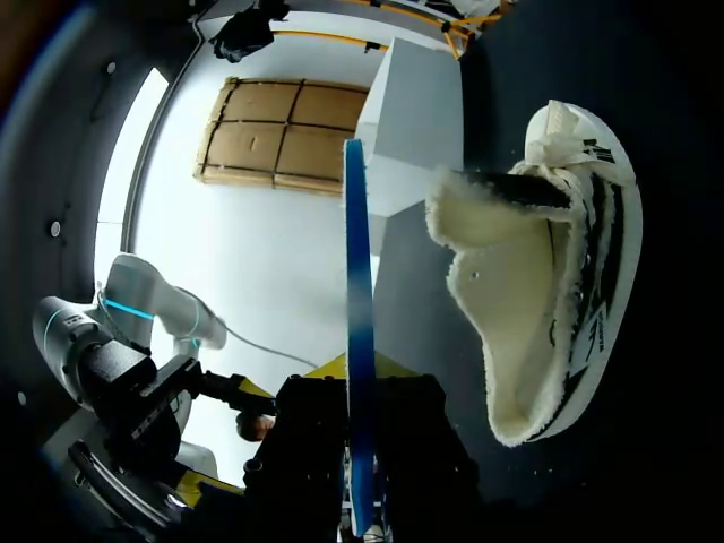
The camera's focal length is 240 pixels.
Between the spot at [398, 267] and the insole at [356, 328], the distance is 18.6 in.
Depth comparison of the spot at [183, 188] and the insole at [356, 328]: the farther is the spot at [183, 188].
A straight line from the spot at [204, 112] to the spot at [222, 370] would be 75.8 in long.
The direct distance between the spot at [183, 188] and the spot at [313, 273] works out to 44.5 in.
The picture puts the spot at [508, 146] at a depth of 8.6 in.
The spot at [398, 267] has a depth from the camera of 21.4 in.
